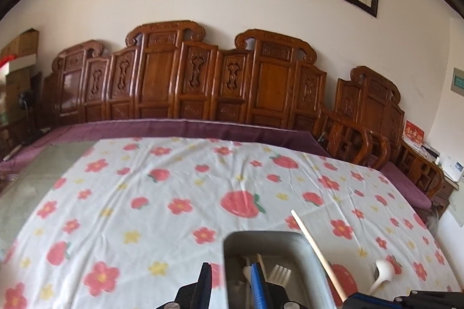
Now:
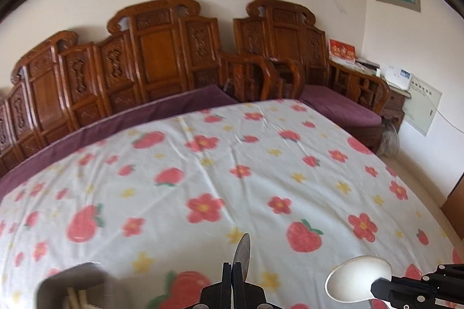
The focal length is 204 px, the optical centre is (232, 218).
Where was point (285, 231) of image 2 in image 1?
[384, 258]
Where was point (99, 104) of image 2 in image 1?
[205, 105]
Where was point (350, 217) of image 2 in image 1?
[414, 263]
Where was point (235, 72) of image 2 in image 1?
[333, 129]
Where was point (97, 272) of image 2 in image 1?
[292, 242]
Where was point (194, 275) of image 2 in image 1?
[341, 268]
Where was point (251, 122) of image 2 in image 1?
[356, 180]
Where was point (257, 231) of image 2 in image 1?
[372, 254]
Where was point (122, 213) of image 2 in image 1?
[281, 209]
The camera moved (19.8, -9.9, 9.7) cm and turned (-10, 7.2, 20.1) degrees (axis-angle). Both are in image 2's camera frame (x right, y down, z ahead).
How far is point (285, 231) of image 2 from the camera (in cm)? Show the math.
Same point in image 1: (384, 258)
Lens distortion: too large to triangulate
Depth by eye ≈ 26.6 cm
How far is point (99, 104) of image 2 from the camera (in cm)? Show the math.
Same point in image 1: (205, 105)
Lens distortion: too large to triangulate
Depth by eye ≈ 81.3 cm
